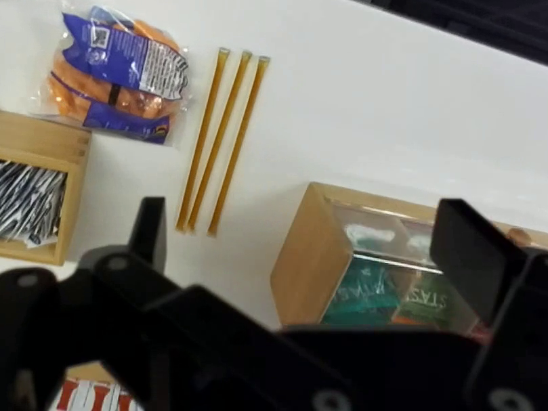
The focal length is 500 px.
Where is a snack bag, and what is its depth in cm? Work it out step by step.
Position in the image: (114, 87)
Opposite edges: (54, 55), (186, 94)
Span in pixels = √((186 - 54)² + (94 - 55)²) = 138 px
Physical span ≈ 9.6 cm
Depth = focal length · physical span / span in pixels = 500 · 9.6 / 138 = 34.8 cm
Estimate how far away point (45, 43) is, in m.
0.359
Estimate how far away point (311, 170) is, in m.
0.422
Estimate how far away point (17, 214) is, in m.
0.355
